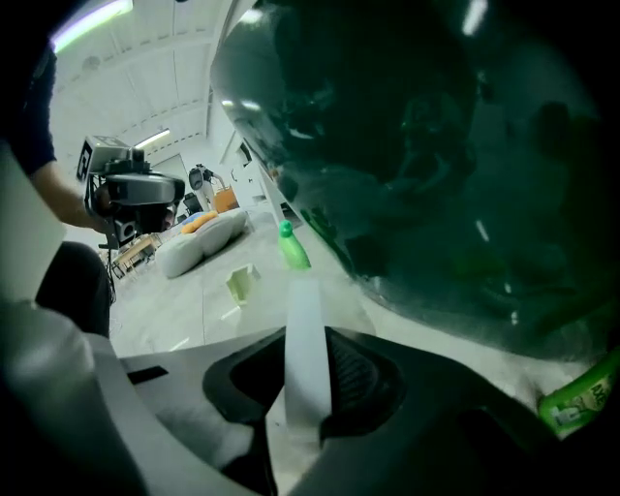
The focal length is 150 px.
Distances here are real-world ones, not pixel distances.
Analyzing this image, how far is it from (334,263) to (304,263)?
0.660 feet

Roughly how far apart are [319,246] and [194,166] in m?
4.683

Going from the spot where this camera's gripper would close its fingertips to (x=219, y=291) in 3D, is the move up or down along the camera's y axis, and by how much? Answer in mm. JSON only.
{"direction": "down", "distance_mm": 111}

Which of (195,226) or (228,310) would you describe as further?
(195,226)

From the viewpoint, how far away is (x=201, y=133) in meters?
2.822

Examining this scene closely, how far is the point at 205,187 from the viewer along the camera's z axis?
219.4cm

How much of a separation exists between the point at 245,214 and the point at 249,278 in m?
0.878

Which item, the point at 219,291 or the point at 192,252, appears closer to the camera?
the point at 219,291

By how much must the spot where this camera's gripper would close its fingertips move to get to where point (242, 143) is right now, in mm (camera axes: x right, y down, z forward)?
(-428, -735, 655)

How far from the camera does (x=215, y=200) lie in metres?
2.219

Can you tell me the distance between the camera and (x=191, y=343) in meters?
0.314

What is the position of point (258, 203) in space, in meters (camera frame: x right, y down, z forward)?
(-0.378, -0.334, 0.988)

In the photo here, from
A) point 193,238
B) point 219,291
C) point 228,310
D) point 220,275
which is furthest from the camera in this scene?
point 193,238

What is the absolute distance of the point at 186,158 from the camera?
9.482 feet

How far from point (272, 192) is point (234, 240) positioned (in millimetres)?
526

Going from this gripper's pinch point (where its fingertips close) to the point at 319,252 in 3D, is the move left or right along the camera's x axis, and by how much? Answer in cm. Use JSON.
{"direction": "right", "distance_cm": 4.2}

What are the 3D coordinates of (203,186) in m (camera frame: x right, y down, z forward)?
(-1.932, -1.159, 2.171)

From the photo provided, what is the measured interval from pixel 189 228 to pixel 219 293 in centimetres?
59.5

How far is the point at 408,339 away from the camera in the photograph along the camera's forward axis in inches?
8.62

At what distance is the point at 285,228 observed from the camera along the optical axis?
0.985ft

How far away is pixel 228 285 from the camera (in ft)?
1.222

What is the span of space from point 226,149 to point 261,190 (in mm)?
594

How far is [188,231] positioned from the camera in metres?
0.776

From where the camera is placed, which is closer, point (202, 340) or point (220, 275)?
point (202, 340)

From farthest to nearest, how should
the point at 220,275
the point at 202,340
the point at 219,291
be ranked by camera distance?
the point at 220,275
the point at 219,291
the point at 202,340

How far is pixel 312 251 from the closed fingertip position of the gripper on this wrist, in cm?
51.7

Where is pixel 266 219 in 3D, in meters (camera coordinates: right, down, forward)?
(-0.425, -0.301, 1.365)
